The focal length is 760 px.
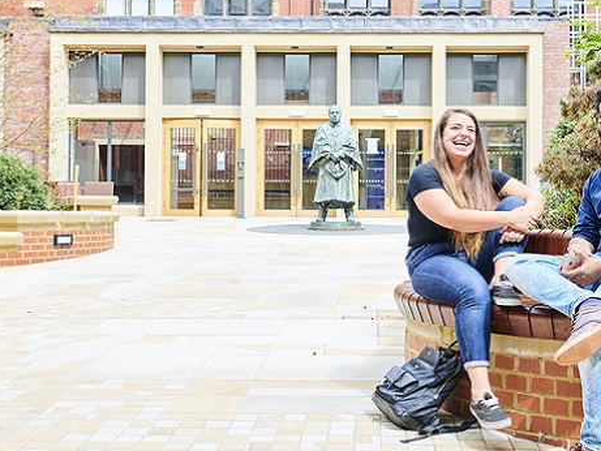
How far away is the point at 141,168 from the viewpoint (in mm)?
28224

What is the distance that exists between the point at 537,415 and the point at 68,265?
363 inches

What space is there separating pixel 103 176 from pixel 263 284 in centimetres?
2041

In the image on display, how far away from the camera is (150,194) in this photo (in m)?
27.7

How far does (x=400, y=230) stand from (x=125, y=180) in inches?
500

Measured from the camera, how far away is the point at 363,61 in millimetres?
28135

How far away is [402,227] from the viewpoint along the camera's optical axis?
20665 millimetres

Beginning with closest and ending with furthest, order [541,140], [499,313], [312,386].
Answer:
[499,313]
[312,386]
[541,140]

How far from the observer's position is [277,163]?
27878mm

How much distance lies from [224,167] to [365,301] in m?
20.4

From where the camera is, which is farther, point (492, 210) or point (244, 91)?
point (244, 91)

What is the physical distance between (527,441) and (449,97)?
25.3 metres

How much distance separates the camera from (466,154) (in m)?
3.93

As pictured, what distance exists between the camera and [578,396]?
134 inches

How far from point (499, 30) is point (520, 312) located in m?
25.6

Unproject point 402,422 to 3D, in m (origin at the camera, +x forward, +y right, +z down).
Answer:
(3.71, 0.50, 0.97)

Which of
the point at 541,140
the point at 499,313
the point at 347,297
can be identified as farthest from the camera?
the point at 541,140

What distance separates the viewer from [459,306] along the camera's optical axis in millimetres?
3573

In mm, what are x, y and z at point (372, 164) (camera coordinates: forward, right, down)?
(27625, 2617, -2211)

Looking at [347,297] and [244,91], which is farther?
[244,91]

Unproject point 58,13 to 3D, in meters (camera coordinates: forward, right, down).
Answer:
(31.98, -9.91, -8.69)

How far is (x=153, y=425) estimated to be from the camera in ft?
12.7
